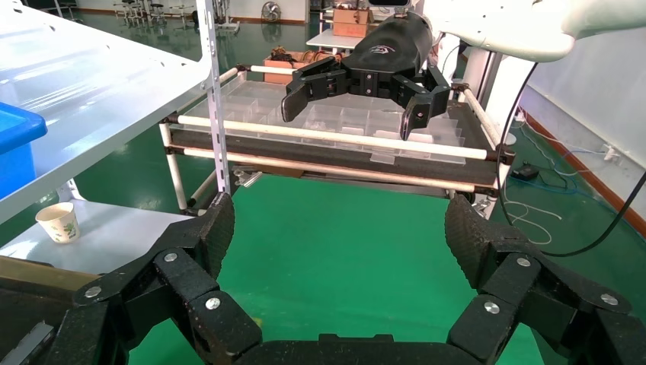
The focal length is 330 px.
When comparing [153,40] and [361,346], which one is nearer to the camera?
[361,346]

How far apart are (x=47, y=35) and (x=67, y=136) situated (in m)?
0.401

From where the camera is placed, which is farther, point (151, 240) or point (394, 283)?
point (151, 240)

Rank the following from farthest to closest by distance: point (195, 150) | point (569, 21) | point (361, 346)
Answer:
1. point (195, 150)
2. point (569, 21)
3. point (361, 346)

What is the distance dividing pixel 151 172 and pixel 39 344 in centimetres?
201.2

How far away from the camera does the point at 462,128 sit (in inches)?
43.93

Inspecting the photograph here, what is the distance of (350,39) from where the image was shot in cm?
347.6

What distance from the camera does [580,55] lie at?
2701 millimetres

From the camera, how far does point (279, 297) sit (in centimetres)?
55.4

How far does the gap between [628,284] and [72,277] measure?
2.304 metres

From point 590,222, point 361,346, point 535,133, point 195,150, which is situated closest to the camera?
point 361,346

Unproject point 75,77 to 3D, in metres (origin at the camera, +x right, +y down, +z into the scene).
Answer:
(-0.403, -0.176, 0.532)

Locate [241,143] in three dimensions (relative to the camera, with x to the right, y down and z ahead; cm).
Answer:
(-27.0, -14.3, 109.5)

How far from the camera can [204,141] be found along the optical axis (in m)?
1.105

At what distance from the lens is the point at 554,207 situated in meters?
2.170

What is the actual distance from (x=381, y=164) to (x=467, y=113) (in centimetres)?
50.1

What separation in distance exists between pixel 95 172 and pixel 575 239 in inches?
121.97

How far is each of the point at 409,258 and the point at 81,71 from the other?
672mm

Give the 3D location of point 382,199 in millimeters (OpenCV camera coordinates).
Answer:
(144, 32, 809)

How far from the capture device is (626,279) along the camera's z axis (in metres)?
1.693

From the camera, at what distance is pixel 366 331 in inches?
20.20

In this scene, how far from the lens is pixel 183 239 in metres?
0.118

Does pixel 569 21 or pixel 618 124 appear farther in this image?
pixel 618 124
